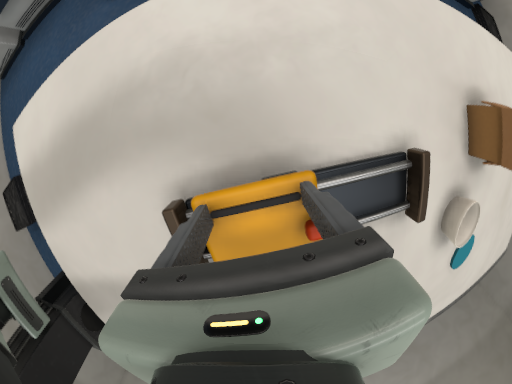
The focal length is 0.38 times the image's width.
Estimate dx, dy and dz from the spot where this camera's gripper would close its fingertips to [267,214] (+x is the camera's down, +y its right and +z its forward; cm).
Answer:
(1.0, 1.2, 0.3)

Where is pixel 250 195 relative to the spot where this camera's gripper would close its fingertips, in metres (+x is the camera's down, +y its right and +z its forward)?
(-0.009, -0.004, -0.003)

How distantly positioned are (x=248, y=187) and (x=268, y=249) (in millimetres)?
72

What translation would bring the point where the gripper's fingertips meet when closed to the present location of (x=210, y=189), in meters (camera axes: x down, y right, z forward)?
(-0.015, -0.054, 0.045)

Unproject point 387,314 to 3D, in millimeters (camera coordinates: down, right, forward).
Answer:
(30, 32, 33)

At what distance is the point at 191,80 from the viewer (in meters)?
0.188

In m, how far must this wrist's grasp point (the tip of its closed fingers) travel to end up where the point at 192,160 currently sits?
0.095

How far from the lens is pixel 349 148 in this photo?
0.215m

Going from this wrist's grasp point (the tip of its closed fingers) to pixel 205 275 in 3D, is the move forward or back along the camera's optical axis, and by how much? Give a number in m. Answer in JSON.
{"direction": "back", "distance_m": 0.117}

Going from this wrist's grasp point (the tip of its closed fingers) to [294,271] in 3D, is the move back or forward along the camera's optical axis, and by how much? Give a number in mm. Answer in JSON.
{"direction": "back", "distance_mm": 125}

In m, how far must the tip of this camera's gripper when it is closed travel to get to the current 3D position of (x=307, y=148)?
0.092

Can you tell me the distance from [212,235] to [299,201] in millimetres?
96

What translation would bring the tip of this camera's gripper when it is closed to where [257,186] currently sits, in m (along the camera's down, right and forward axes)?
(-0.017, 0.002, -0.004)

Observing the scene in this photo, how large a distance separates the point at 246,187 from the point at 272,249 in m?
0.074

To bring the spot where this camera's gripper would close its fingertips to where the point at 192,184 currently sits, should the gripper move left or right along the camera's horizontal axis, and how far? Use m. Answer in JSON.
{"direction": "left", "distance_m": 0.077}

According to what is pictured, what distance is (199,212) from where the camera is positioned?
0.166m

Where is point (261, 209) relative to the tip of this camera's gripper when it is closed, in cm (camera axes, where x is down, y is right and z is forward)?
(0.5, 0.6, 0.2)

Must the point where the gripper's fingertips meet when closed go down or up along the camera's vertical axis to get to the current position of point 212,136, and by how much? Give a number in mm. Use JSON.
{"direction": "up", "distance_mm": 75}

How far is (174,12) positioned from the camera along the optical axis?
15.4 centimetres

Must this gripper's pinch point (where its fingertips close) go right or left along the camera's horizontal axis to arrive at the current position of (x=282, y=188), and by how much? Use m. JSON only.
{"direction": "right", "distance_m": 0.026}
